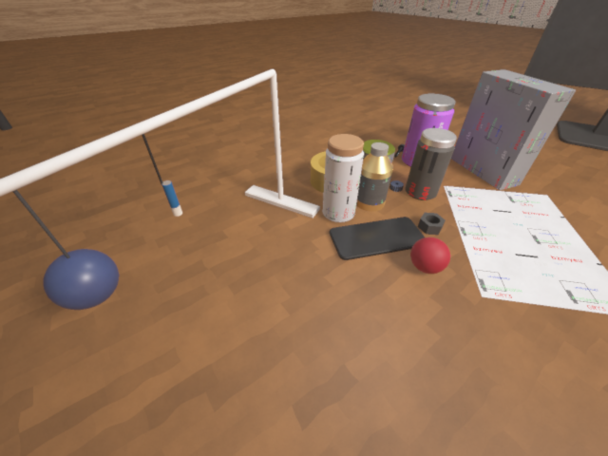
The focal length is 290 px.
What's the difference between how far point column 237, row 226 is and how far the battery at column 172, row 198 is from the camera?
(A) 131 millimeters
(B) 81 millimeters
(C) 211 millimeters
(C)
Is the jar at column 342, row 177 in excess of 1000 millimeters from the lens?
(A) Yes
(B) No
(B)
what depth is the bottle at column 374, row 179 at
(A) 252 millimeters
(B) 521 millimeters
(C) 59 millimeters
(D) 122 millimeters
(B)
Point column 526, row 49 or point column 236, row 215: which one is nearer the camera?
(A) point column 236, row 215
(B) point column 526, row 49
(A)
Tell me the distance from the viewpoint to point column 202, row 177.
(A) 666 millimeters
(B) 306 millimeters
(A)
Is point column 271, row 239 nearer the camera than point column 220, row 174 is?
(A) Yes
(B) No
(A)
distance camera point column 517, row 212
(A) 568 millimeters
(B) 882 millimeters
(A)
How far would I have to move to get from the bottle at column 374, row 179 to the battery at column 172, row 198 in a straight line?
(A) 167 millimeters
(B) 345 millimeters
(B)
